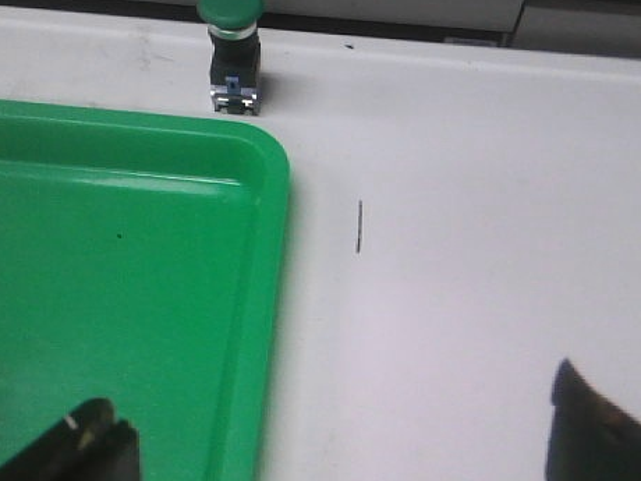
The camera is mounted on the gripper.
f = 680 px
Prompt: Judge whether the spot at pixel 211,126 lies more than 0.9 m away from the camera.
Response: No

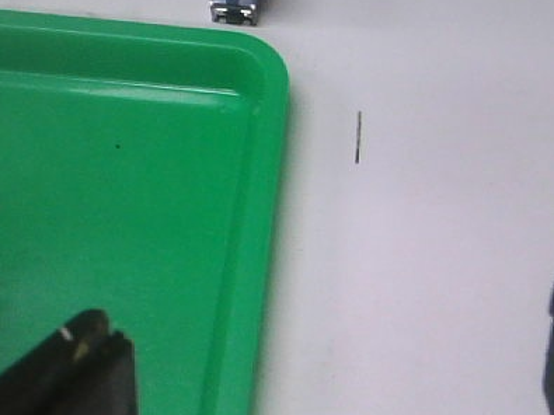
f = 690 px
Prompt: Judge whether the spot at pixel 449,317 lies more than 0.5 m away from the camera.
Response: No

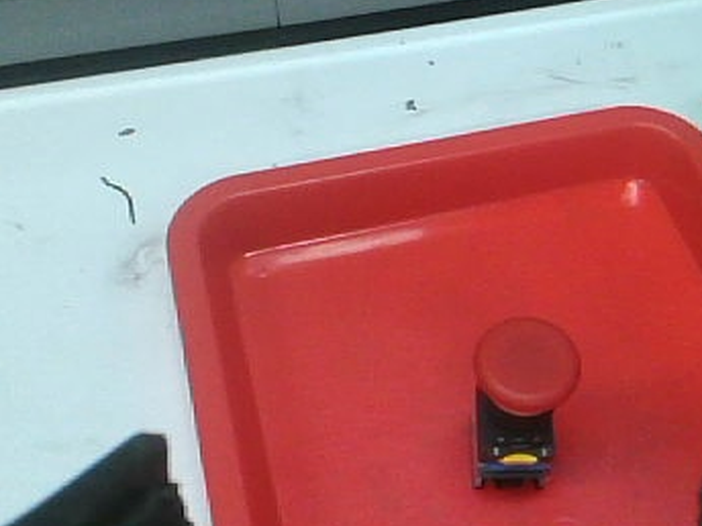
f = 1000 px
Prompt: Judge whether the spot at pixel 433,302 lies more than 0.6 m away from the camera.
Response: No

